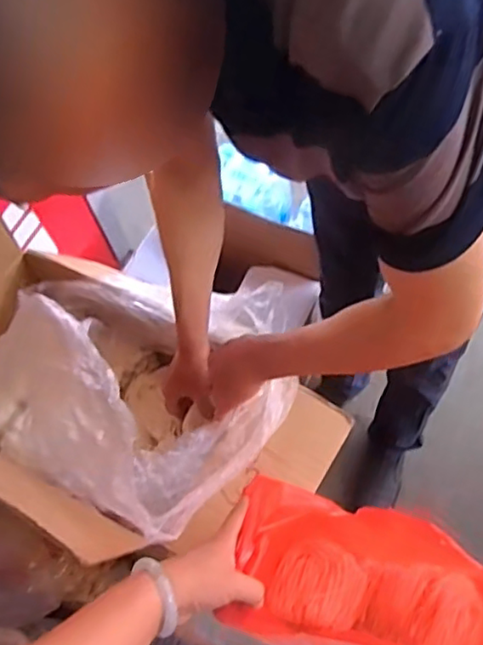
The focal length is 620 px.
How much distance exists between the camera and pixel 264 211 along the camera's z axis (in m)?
1.40

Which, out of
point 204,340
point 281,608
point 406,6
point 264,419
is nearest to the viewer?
point 406,6

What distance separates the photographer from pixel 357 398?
4.957 ft

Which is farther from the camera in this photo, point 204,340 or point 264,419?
point 204,340

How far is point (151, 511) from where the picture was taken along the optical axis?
2.631ft

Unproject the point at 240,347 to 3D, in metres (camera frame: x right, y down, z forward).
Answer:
(0.001, 0.038, 0.773)

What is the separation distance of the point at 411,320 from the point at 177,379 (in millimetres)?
462

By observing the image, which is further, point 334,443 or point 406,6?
point 334,443

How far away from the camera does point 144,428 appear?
105.6 cm

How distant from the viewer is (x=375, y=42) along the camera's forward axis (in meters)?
0.36

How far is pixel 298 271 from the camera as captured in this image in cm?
139.3

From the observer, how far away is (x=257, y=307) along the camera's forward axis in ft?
3.09

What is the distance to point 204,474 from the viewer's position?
85.1 cm

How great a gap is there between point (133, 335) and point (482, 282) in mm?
707

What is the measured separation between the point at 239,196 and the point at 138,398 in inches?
20.17

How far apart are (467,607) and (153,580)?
451 mm

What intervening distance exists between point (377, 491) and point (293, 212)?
670 mm

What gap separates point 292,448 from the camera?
0.89 m

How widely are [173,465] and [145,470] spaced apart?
4.4 centimetres

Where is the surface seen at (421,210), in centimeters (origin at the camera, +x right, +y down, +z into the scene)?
(13.0, -7.6, 44.7)

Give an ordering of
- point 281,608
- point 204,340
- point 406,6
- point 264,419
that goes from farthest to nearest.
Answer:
point 204,340 > point 264,419 > point 281,608 > point 406,6

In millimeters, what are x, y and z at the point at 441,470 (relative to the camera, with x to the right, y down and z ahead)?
(481, 363, 1418)
